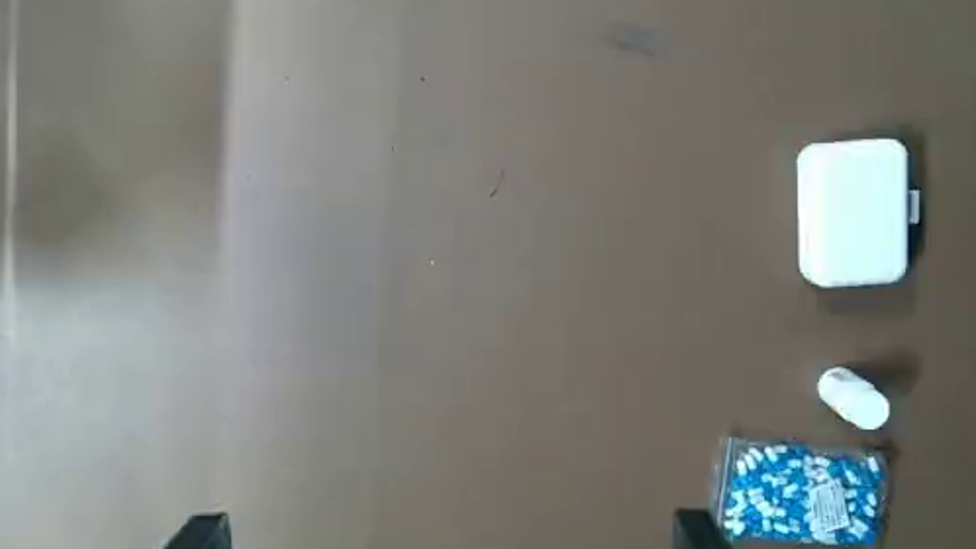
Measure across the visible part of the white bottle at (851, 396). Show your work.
Real size: about 5.7 cm
Edge pixels: (826, 371), (880, 425)
Size in the image = sqrt((880 - 826)^2 + (425 - 371)^2) = 76 px
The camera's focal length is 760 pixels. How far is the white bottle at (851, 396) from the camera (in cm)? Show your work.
Distance = focal length * real size / size in the image = 760 * 5.7 / 76 = 57.0 cm
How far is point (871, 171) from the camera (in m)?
0.552
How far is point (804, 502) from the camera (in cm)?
61.7
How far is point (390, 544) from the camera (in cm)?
62.8
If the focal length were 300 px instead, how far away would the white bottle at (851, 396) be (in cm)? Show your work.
Distance = focal length * real size / size in the image = 300 * 5.7 / 76 = 22.5 cm
